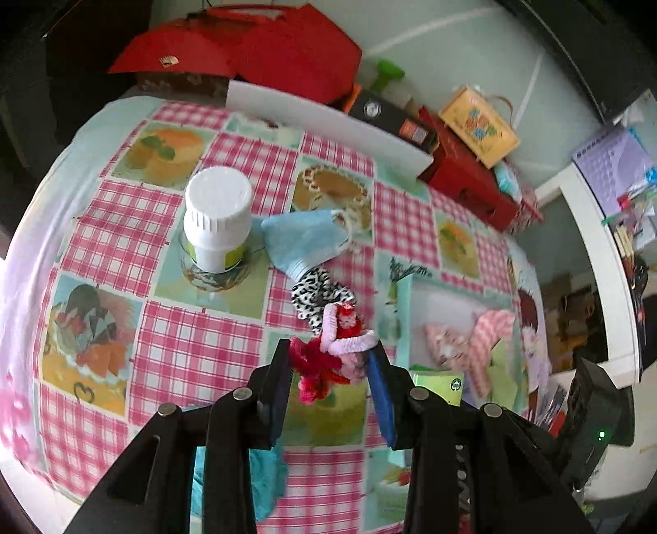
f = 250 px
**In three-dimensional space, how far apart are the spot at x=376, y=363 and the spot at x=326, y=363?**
approximately 2.6 cm

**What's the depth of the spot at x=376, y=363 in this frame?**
approximately 9.7 cm

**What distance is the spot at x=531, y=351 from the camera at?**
approximately 41.4 cm

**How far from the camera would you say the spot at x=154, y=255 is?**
approximately 21.1 cm

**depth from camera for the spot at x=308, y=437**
approximately 21.6 cm

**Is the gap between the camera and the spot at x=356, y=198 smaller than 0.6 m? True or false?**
true

